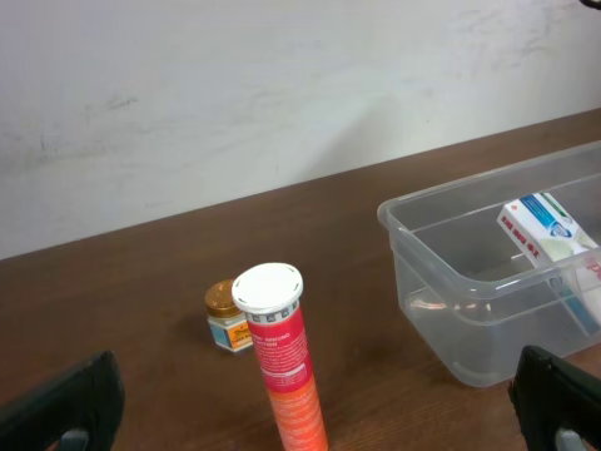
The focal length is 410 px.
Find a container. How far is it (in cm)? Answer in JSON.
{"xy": [483, 307], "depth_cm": 24.4}
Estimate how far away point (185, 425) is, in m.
0.29
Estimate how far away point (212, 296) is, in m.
0.34
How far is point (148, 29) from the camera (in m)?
0.51
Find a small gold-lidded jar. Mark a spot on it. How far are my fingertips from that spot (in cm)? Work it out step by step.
Where the fingertips would meet: at (317, 370), depth ≈ 9.5 cm
Small gold-lidded jar: at (227, 318), depth ≈ 33.2 cm
Forward = object depth - fingertip depth = 33.2 - 9.5 = 23.7 cm
Right of the fingertips ≈ -7.6 cm
Down from the fingertips ≈ 4.2 cm
Straight-line distance = √(forward² + right² + down²) = √(23.7² + (-7.6)² + 4.2²) = 25.2 cm
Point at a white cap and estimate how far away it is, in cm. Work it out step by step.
Location: (268, 286)
Edge pixels: (232, 288), (302, 288)
Size in the image = 302 - 232 = 70 px
Physical size ≈ 3.3 cm
Distance from the camera = focal length · physical size / size in the image = 410 · 3.3 / 70 = 19.3 cm
